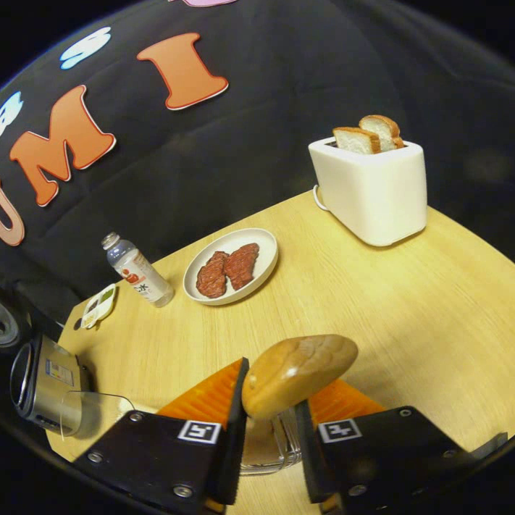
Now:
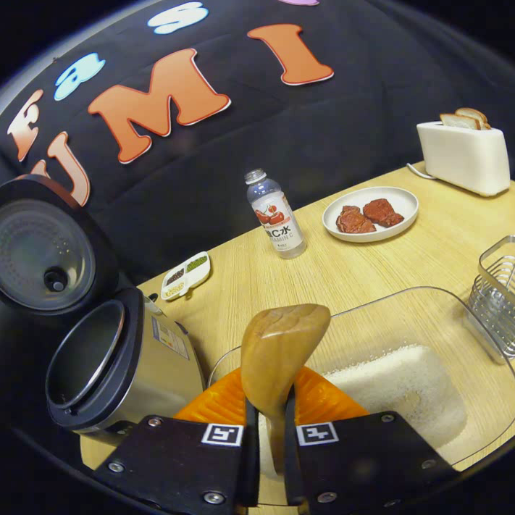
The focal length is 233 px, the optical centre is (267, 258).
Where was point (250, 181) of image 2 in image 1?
[106, 246]
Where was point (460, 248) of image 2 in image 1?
[295, 330]
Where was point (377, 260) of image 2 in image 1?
[211, 327]
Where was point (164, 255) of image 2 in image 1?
[90, 280]
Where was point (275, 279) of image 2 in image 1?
[144, 326]
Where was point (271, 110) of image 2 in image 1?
[156, 142]
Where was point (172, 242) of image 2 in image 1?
[93, 271]
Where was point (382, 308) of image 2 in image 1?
[189, 381]
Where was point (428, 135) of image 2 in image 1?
[317, 159]
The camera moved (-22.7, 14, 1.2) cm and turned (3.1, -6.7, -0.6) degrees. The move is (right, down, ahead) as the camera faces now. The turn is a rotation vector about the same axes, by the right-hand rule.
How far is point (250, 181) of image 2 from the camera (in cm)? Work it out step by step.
In image 1: (106, 246)
Lens distortion: too large to triangulate
Depth by eye ~ 38.3 cm
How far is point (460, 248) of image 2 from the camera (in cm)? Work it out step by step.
In image 1: (295, 330)
Lens distortion: too large to triangulate
Depth by eye ~ 26.4 cm
